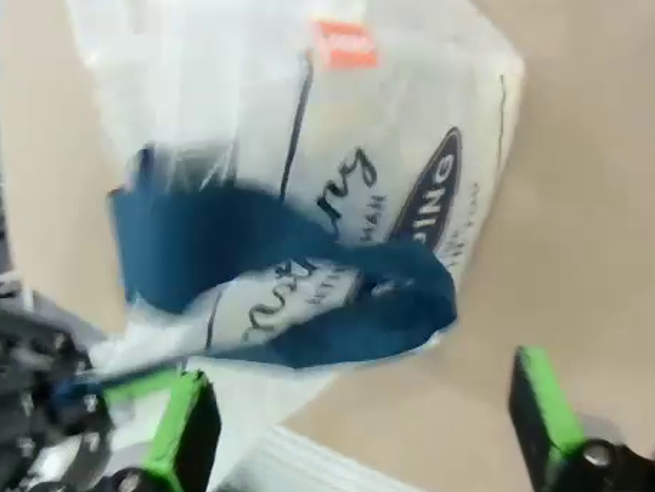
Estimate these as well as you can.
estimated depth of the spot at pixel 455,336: 429 mm.
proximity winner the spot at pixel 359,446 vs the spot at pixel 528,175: The spot at pixel 528,175.
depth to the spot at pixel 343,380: 499 mm.
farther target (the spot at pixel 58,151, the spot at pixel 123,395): The spot at pixel 58,151.
